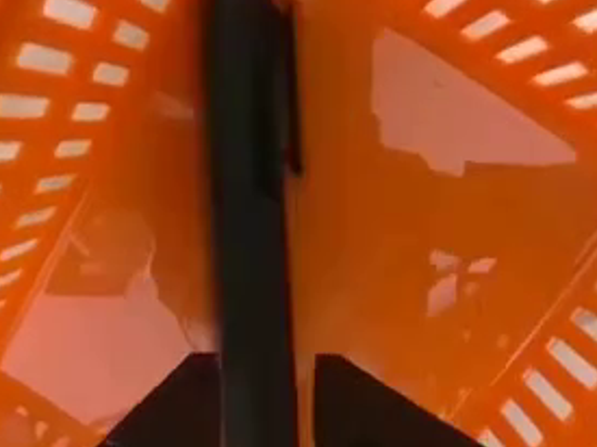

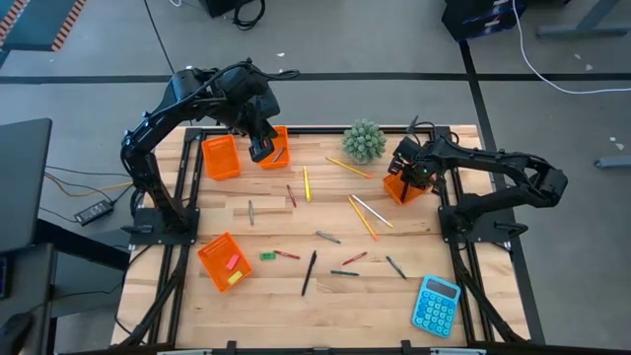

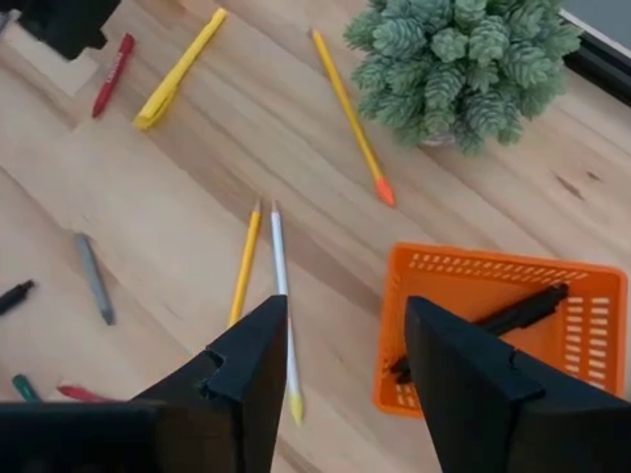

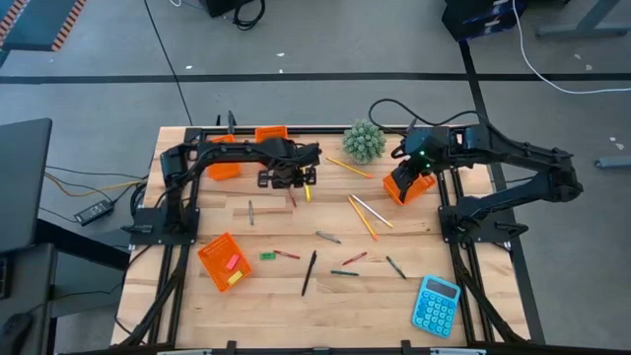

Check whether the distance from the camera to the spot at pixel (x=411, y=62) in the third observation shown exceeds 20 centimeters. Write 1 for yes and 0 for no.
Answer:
1
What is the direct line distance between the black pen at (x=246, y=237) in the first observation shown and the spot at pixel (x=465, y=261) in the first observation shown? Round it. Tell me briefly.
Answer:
Approximately 4 centimeters.
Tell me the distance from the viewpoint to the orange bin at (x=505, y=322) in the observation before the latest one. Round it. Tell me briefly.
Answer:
32 centimeters.
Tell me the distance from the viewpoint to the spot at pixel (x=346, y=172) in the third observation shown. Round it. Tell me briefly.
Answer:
36 centimeters.
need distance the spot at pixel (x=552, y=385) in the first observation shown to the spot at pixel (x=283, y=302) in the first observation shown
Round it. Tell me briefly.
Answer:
About 5 centimeters apart.
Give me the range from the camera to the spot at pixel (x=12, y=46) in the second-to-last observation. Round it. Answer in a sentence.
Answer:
The spot at pixel (x=12, y=46) in the second-to-last observation sits about 43 centimeters away.
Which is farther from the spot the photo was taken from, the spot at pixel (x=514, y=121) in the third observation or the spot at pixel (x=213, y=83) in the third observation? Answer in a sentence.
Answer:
The spot at pixel (x=213, y=83) in the third observation is the farther one.
